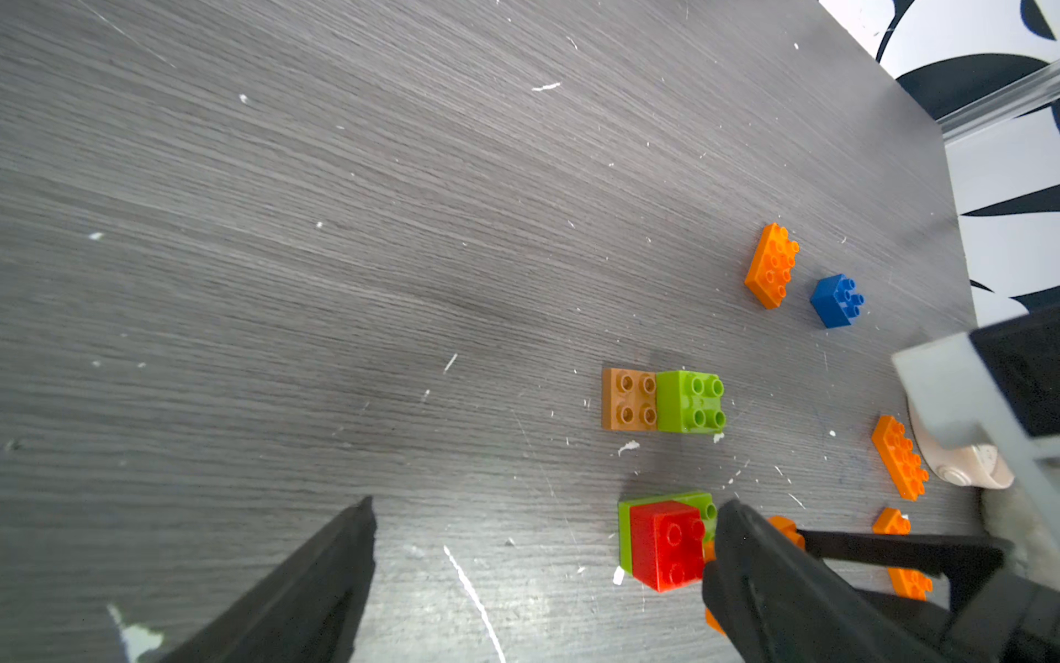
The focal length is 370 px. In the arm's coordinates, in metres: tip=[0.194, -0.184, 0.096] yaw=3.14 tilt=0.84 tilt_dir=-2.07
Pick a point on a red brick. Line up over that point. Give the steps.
Red brick: pixel (669, 542)
Where the gripper would land: (450, 481)
Gap right in the image ≈ 0.099 m
Gap up in the image ≈ -0.029 m
Image right, in the arm's axes = (cos(yaw), sin(yaw)) = (cos(3.14), sin(3.14)) = (-1.000, 0.002)
Image up, in the arm's axes = (-sin(yaw), cos(yaw)) = (-0.002, -1.000)
Move = gap right · image right + gap up · image up = 0.099 · (-1.000, 0.002) + (-0.029) · (-0.002, -1.000) = (-0.099, 0.029) m
New position = tip + move = (0.194, -0.184) + (-0.099, 0.029) = (0.095, -0.155) m
Length of the move = √((-0.099)² + 0.029²) = 0.103 m
Lined up to begin with (within 0.02 m)? 0.103 ≥ 0.02, so no
